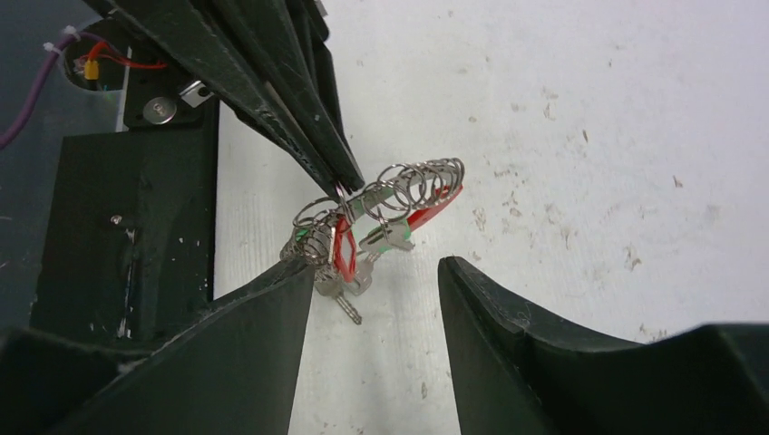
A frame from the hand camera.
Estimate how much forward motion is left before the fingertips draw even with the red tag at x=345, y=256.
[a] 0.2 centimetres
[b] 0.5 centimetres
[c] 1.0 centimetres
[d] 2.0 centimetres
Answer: d
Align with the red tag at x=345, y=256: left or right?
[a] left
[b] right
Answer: a
